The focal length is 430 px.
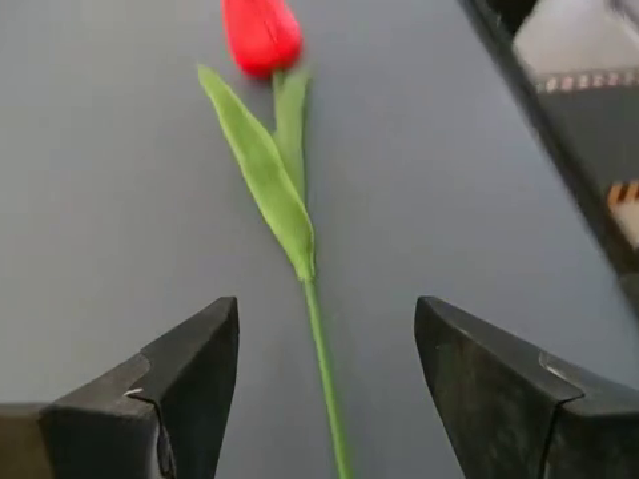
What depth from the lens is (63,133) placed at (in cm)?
18.3

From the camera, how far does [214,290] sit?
161 millimetres

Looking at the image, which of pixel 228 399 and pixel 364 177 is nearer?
pixel 228 399

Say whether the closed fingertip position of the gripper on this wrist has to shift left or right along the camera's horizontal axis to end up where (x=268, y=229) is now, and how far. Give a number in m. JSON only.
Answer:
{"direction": "left", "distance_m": 0.023}

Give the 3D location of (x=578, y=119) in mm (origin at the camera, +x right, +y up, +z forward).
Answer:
(135, 63, 236)

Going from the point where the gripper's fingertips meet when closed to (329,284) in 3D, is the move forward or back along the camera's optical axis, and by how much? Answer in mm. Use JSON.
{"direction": "forward", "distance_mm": 60}

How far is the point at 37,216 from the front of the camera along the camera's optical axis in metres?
0.164

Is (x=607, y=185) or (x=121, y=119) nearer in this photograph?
(x=121, y=119)

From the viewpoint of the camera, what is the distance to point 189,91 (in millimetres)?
205

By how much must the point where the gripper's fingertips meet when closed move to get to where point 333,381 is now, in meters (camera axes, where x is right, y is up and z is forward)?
(0.003, -0.030, 0.043)

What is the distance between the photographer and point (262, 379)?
0.149 m

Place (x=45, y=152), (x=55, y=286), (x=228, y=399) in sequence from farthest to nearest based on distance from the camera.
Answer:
(x=45, y=152), (x=55, y=286), (x=228, y=399)

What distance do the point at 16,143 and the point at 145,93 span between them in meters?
0.061

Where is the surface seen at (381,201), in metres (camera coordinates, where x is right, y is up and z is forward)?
(0.027, 0.017, 0.192)

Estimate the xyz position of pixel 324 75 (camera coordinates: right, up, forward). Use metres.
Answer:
(0.002, 0.085, 0.223)

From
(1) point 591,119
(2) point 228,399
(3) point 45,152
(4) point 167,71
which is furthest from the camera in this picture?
(1) point 591,119

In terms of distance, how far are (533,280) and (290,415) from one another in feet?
0.374

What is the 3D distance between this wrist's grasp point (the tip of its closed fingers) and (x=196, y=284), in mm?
71

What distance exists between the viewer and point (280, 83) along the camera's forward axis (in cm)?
20.0

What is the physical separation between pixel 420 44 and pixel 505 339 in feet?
0.682

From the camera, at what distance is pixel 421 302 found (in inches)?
4.14

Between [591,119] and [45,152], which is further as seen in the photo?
[591,119]

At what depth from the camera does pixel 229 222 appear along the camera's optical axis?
17.6cm

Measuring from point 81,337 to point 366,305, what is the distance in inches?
4.13

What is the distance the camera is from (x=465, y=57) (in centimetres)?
24.5

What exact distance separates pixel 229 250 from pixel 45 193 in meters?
0.080

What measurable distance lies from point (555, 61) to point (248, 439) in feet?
0.824
